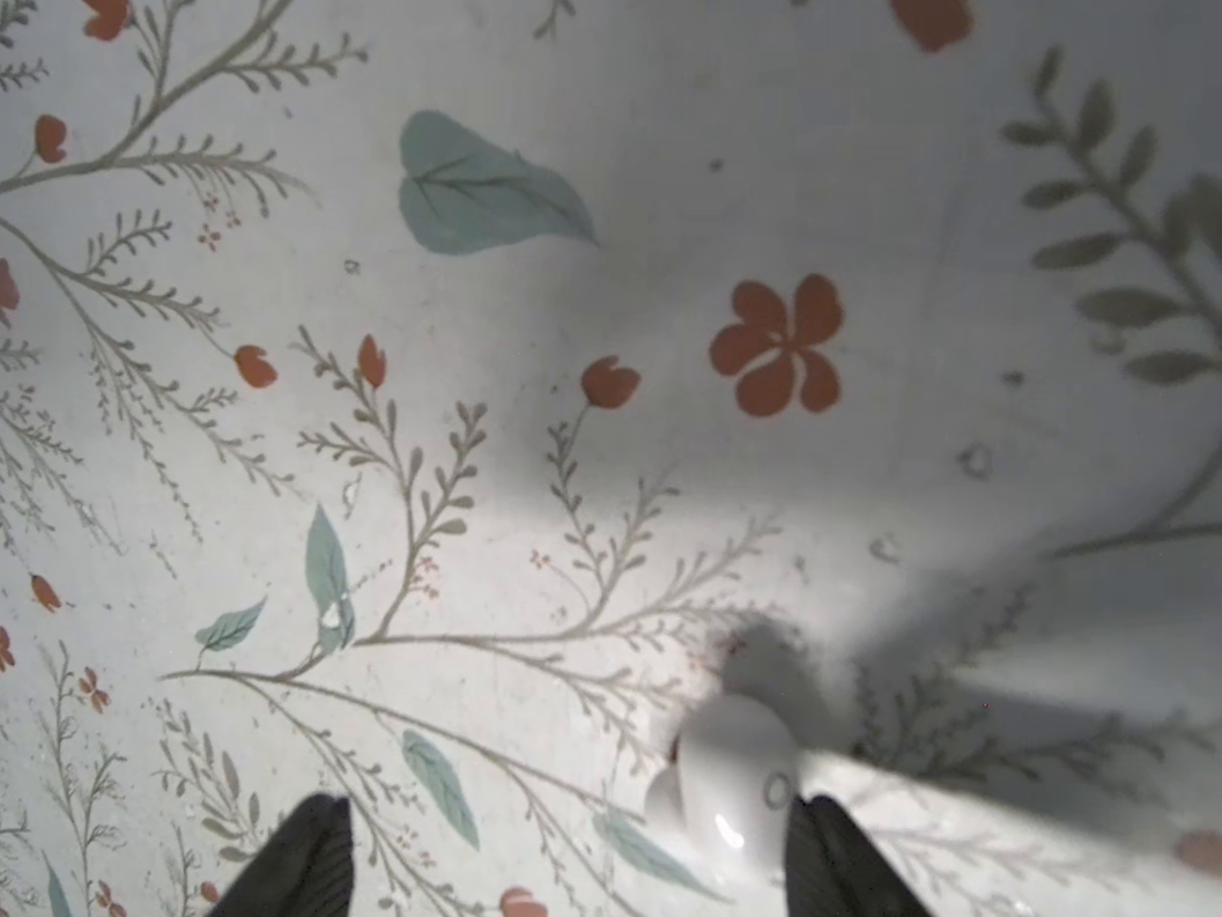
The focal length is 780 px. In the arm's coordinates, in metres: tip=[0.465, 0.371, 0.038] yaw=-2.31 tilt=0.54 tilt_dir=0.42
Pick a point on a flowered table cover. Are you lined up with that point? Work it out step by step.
Flowered table cover: at (513, 230)
Where the gripper would land: (660, 726)
Gap right in the picture ≈ -0.023 m
Gap up in the picture ≈ 0.067 m
Picture right, in the arm's axes = (cos(yaw), sin(yaw)) = (cos(-2.31), sin(-2.31)) = (-0.674, -0.739)
Picture up, in the arm's axes = (-sin(yaw), cos(yaw)) = (0.739, -0.674)
Move = gap right · picture right + gap up · picture up = -0.023 · (-0.674, -0.739) + 0.067 · (0.739, -0.674) = (0.065, -0.028) m
Goal = tip + move = (0.465, 0.371) + (0.065, -0.028) = (0.530, 0.343) m
Distance to move = √(0.065² + (-0.028)²) = 0.071 m
Lined up (within 0.02 m)? 0.071 ≥ 0.02, so no
